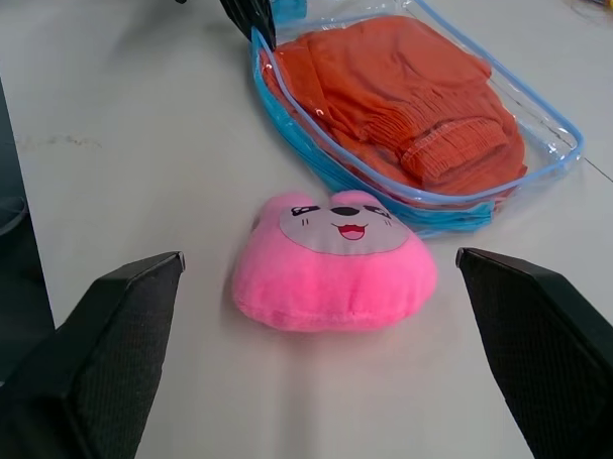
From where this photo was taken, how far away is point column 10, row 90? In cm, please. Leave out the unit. 27.6
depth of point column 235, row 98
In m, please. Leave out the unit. 0.299
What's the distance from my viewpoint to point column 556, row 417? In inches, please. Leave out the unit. 2.6
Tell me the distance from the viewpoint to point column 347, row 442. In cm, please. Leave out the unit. 17.5
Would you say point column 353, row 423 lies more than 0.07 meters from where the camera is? Yes.
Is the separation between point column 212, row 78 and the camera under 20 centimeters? No.
